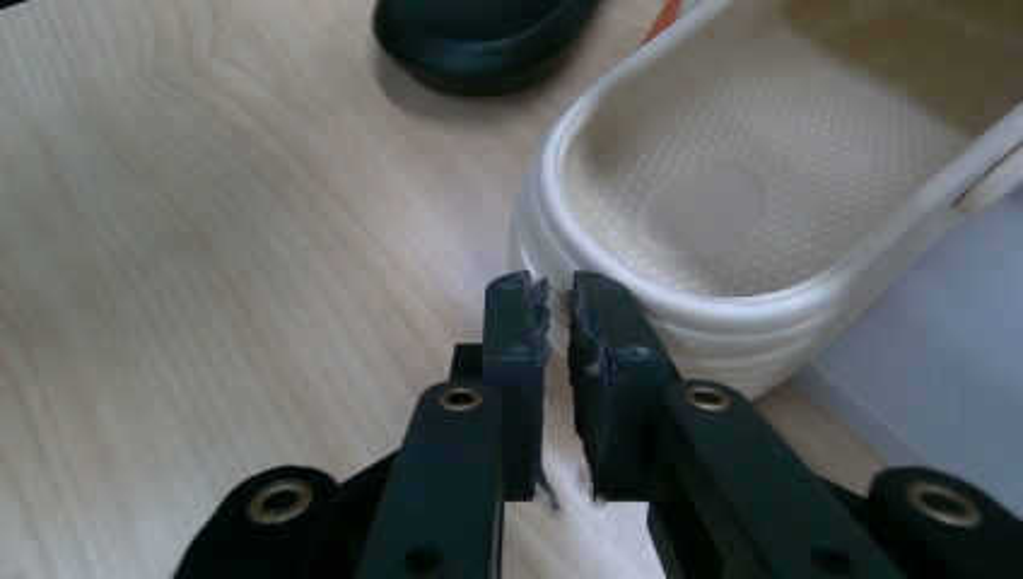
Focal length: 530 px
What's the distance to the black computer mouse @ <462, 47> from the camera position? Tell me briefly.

About 0.195 m from the camera.

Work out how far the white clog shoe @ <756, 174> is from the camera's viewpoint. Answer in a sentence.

I'd say 0.163 m.

